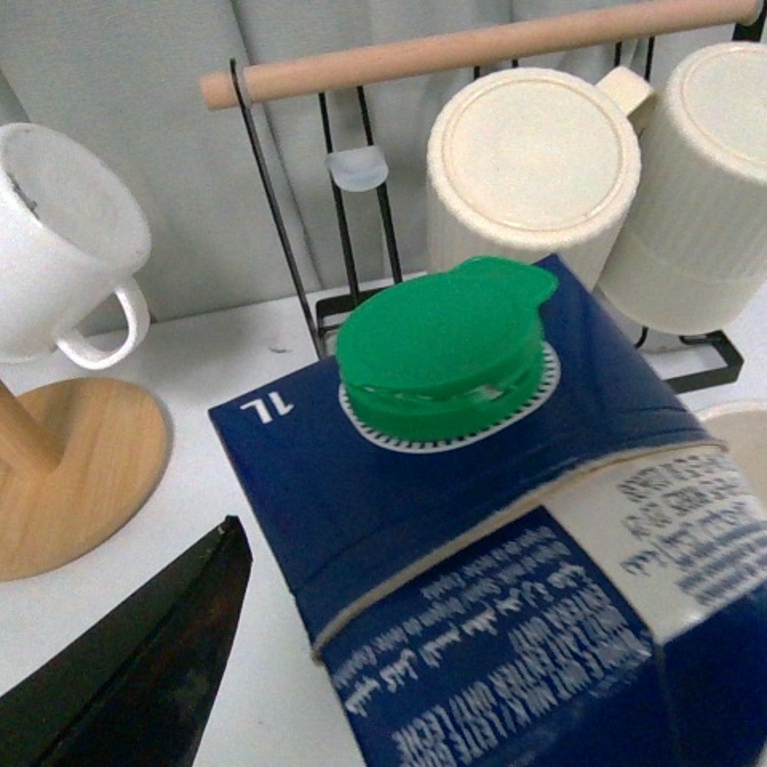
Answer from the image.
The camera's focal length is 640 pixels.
Q: Which way should the camera pan to bring the cup to the centre of the view, left or right?
A: left
Q: Which way must the camera pan, right or left, for the cup to arrive at the middle of the frame?
A: left
